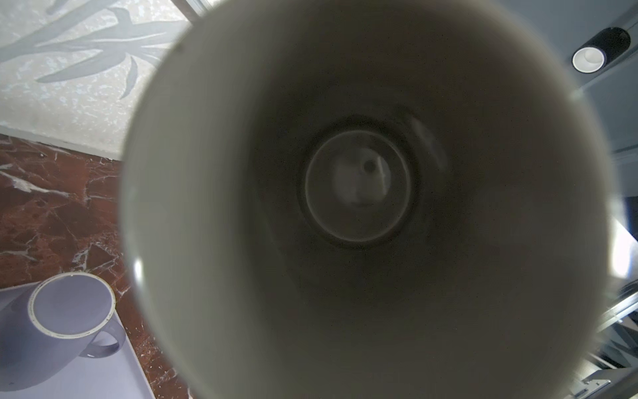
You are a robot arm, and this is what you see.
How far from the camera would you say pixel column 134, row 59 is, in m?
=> about 0.449 m
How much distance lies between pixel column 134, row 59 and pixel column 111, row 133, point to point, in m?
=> about 0.190 m
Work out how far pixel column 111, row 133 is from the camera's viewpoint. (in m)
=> about 0.532 m
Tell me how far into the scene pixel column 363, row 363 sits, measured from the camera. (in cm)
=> about 6.7 cm
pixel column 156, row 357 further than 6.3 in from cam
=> yes
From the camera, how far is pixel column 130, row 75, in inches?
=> about 18.4 in
